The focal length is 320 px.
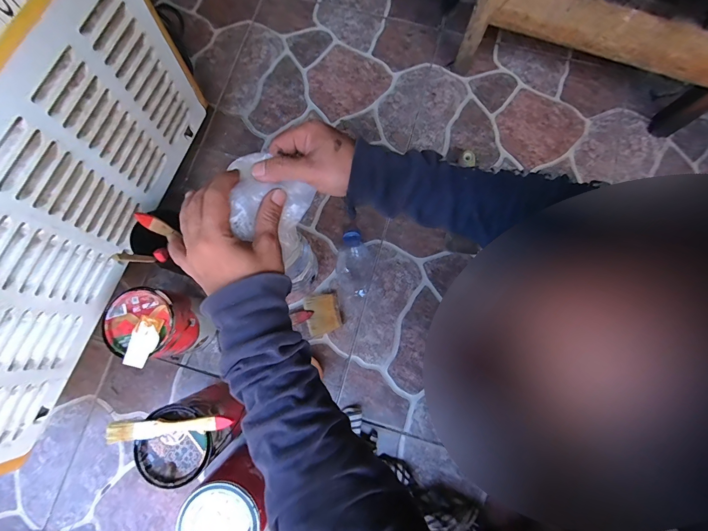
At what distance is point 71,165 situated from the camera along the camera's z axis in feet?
1.232

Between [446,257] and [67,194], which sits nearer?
[67,194]

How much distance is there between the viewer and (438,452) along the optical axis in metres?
0.541

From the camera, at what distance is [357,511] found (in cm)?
20.8

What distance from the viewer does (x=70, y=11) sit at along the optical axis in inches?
12.80

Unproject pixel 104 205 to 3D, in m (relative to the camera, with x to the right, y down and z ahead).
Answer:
(-0.339, -0.082, 0.436)

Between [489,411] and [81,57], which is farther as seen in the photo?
[489,411]

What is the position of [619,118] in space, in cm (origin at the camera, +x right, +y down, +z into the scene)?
(55.9, -30.9, 67.7)

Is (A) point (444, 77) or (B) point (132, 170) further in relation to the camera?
(A) point (444, 77)

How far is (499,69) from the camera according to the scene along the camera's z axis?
682mm

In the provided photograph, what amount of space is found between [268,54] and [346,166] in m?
0.586

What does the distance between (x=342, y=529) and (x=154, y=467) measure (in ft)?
1.135

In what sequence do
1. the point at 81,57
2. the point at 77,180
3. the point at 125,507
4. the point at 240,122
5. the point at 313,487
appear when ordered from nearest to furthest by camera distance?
the point at 313,487
the point at 81,57
the point at 77,180
the point at 125,507
the point at 240,122

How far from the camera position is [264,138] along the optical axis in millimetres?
652

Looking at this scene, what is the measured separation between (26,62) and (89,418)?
54.1 centimetres

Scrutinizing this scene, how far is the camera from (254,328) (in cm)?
24.9

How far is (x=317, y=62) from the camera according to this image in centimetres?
68.4

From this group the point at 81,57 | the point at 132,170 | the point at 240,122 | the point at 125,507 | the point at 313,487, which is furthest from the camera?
the point at 240,122

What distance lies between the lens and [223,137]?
0.663 metres

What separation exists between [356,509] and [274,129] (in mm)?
649

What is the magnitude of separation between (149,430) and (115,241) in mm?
267

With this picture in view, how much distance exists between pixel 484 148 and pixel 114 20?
23.80 inches

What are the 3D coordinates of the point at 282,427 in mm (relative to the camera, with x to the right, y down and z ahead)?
(-50, 114, 226)
